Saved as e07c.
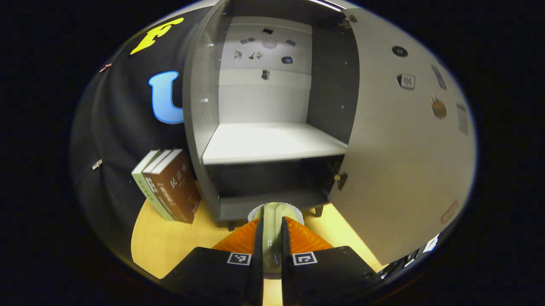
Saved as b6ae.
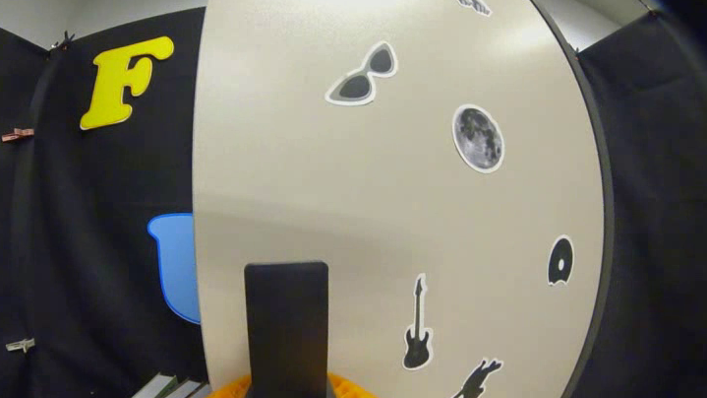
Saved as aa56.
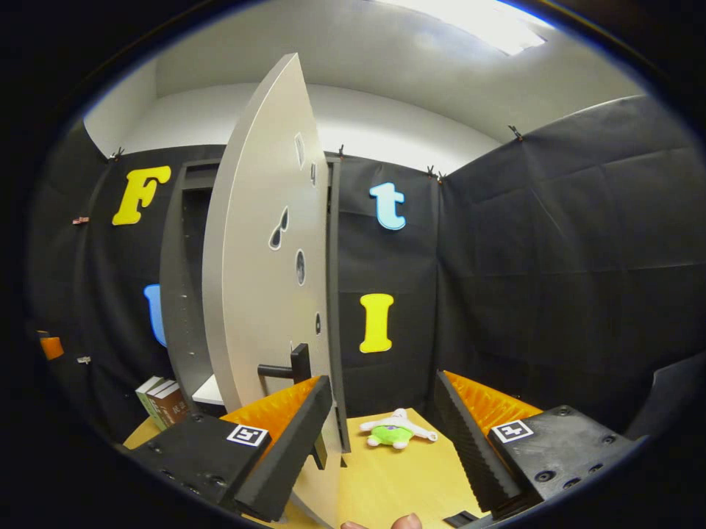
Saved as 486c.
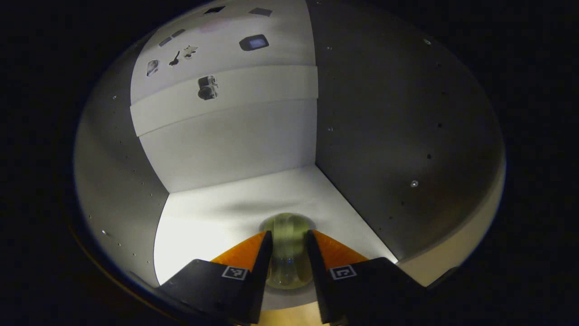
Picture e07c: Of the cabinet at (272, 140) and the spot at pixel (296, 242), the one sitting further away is the cabinet at (272, 140).
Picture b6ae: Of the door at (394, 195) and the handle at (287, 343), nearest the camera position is the handle.
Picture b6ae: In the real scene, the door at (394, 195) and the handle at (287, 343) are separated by 104 mm, point to point.
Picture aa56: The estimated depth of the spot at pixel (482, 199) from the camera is 921 mm.
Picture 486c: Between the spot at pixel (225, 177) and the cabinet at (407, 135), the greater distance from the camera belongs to the spot at pixel (225, 177).
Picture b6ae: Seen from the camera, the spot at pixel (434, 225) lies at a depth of 181 mm.
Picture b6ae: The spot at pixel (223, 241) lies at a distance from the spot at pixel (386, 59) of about 156 mm.
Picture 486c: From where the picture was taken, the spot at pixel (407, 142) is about 95 mm away.
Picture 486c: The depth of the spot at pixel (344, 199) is 232 mm.
